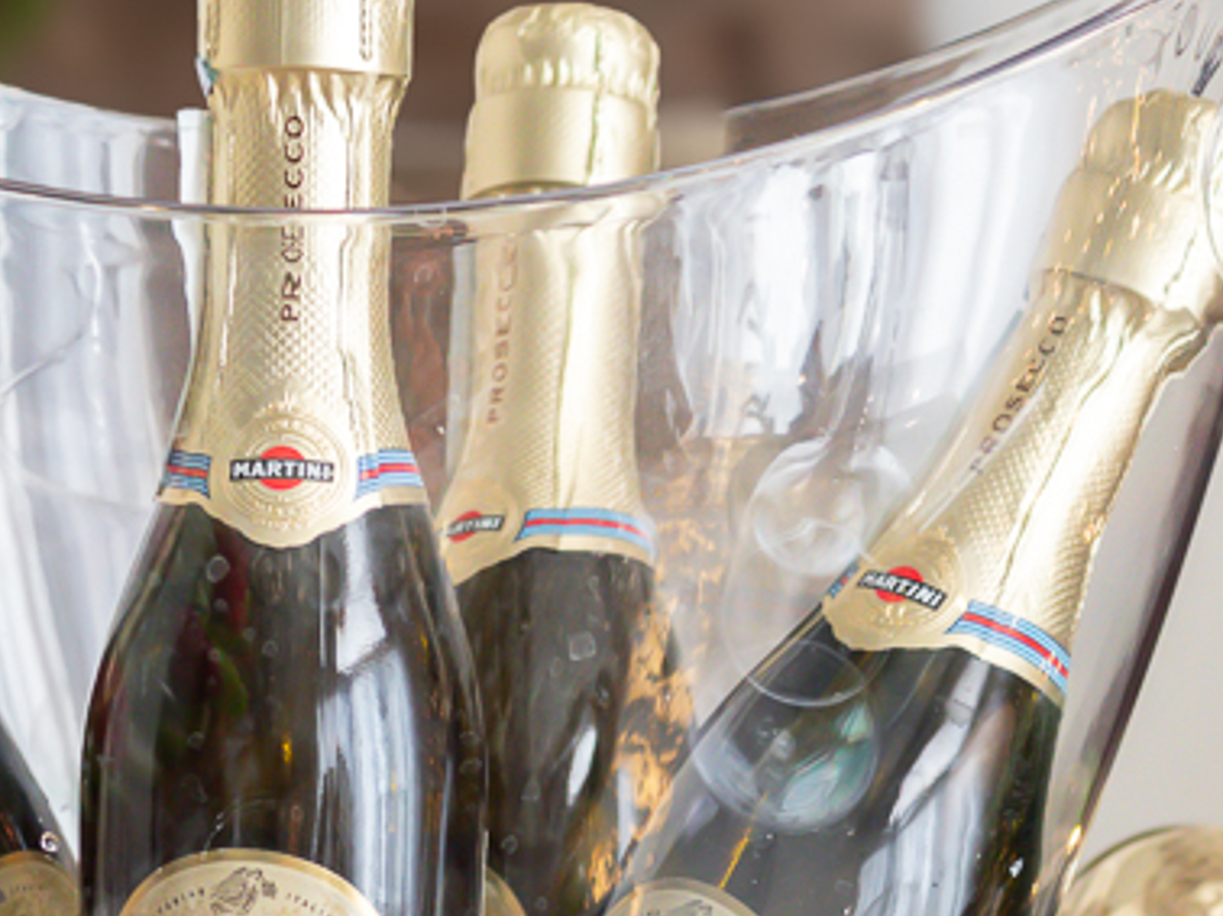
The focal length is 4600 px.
does the transparent champagne bucket at [11, 555] sit further than 1 m away from the lens no
what's the real distance the gold foil neck wrap at [1069, 396] to the transparent champagne bucket at [11, 555] Estimated: 0.168 m.
If I'm looking through this camera, how far away is the prosecco bottle at [283, 629]? It's roughly 0.678 m from the lens.
Does the gold foil neck wrap at [1069, 396] sit beyond the 0.3 m mark from the camera? yes
What depth does the camera see the spot at pixel [224, 441] at? Approximately 0.672 m.
Find the depth of the spot at pixel [1205, 289]. Roughly 0.656 m from the viewpoint.
